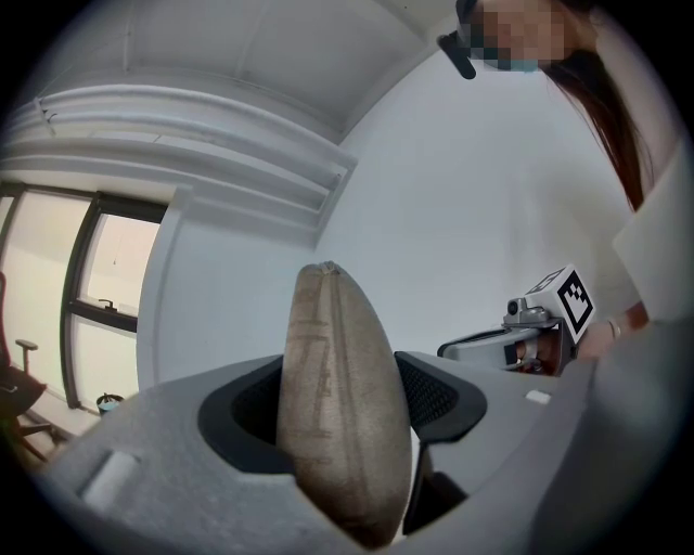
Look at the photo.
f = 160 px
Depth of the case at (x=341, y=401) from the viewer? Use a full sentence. The distance from the camera to the case at (x=341, y=401) comes out to 5.5 centimeters.
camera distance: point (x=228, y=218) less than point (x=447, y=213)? no
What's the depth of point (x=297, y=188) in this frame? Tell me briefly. Point (x=297, y=188) has a depth from the camera of 112.1 centimeters.
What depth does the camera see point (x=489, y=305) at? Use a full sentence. In this image, the depth of point (x=489, y=305) is roughly 30.5 centimeters.
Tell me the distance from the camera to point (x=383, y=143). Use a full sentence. Seen from the camera, point (x=383, y=143) lies at a depth of 74.4 centimeters.
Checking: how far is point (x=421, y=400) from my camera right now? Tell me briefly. In camera coordinates, point (x=421, y=400) has a depth of 6.1 centimeters.
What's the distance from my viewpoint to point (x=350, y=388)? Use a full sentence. Relative to the camera, point (x=350, y=388) sits at a depth of 5.8 centimeters.
